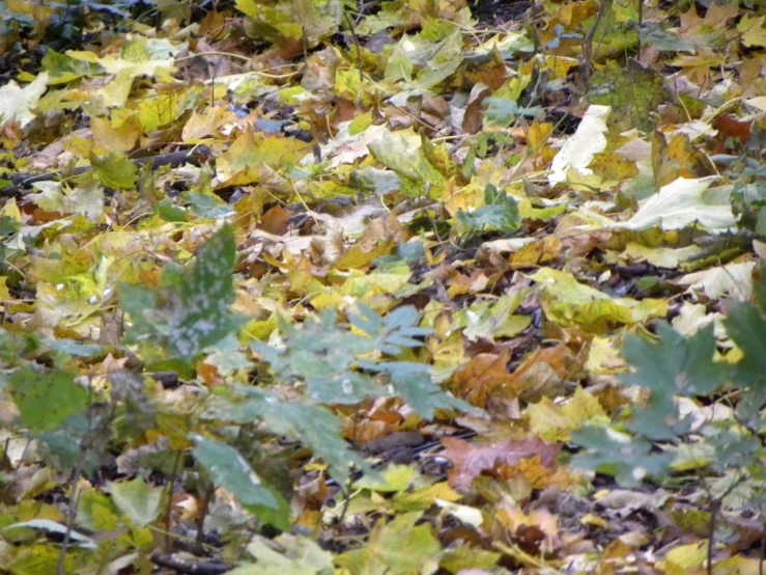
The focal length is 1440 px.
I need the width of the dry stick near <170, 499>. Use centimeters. 0.5 cm
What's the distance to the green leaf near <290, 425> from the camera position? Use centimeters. 135.5 cm
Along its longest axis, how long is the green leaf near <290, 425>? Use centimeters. 16.3 cm
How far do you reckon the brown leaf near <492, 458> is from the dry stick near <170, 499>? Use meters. 0.361 m
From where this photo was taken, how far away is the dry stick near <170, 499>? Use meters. 1.516 m
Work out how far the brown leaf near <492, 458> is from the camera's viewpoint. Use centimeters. 161.2 cm
